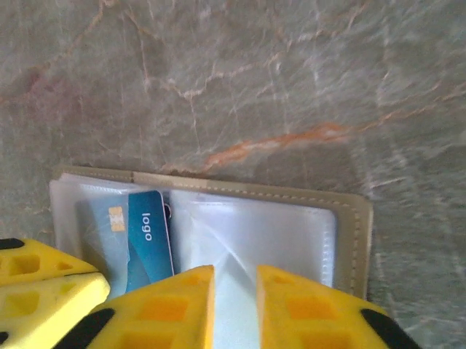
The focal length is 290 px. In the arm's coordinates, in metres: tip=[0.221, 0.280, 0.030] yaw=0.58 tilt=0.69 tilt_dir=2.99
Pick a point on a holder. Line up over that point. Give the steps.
Holder: pixel (350, 218)
Where the gripper would land: (251, 270)
Gap right in the picture ≈ 0.033 m
Gap up in the picture ≈ 0.021 m
Picture right, in the arm's axes = (cos(yaw), sin(yaw)) = (cos(0.58), sin(0.58)) = (0.836, 0.548)
Picture up, in the arm's axes = (-sin(yaw), cos(yaw)) = (-0.548, 0.836)
Move = gap right · picture right + gap up · picture up = 0.033 · (0.836, 0.548) + 0.021 · (-0.548, 0.836) = (0.016, 0.036) m
New position = tip + move = (0.221, 0.280) + (0.016, 0.036) = (0.237, 0.316) m
Length of the move = √(0.016² + 0.036²) = 0.039 m
Lined up before moving (within 0.02 m)? 0.039 ≥ 0.02, so no
